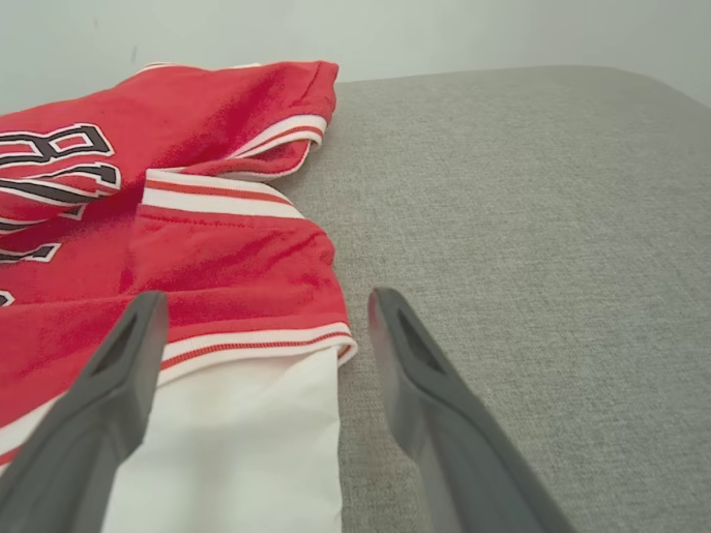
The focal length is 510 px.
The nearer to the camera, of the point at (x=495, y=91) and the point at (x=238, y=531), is the point at (x=238, y=531).
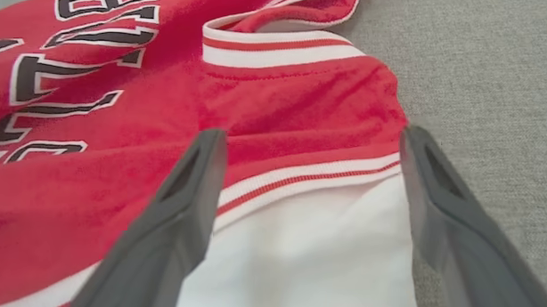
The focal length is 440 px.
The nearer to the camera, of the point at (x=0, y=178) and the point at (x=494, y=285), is the point at (x=494, y=285).
